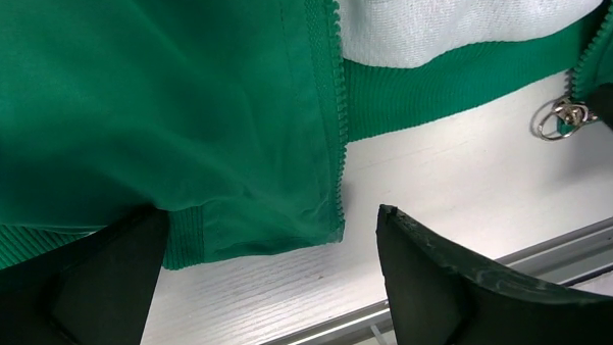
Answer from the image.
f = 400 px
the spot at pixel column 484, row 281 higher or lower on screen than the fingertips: lower
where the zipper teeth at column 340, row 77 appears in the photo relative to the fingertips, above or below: above
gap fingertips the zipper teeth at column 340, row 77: 0.056 m
